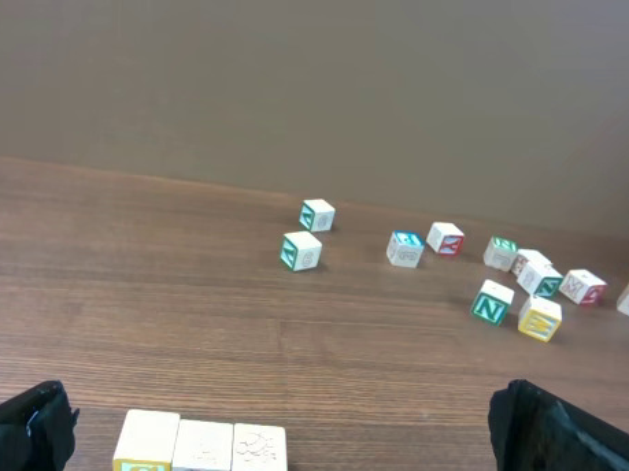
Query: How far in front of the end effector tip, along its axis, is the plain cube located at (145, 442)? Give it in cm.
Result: about 9.3 cm
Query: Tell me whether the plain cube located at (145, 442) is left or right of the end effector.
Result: left
